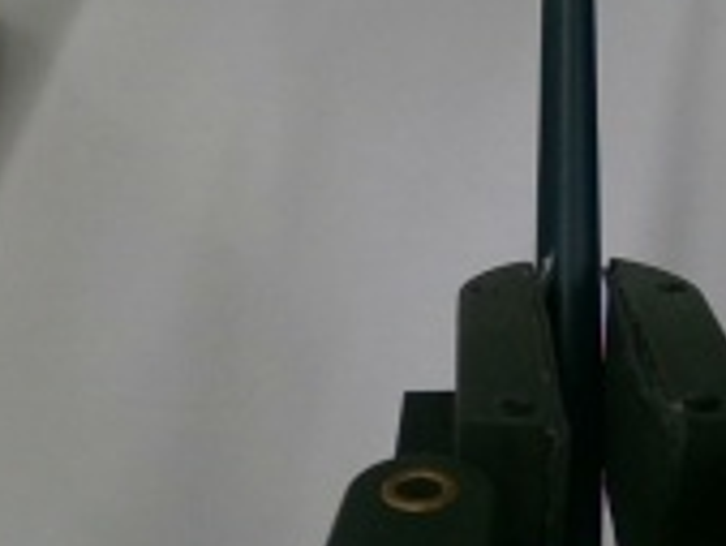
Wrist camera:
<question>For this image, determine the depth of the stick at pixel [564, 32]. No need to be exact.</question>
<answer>Approximately 9 centimetres</answer>
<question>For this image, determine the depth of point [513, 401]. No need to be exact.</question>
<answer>Approximately 8 centimetres</answer>
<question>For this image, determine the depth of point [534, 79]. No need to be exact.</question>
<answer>Approximately 23 centimetres</answer>
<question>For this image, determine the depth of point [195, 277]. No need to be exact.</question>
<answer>Approximately 23 centimetres</answer>
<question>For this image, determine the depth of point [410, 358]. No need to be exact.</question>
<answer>Approximately 21 centimetres</answer>
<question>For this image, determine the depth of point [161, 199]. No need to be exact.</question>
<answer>Approximately 24 centimetres</answer>
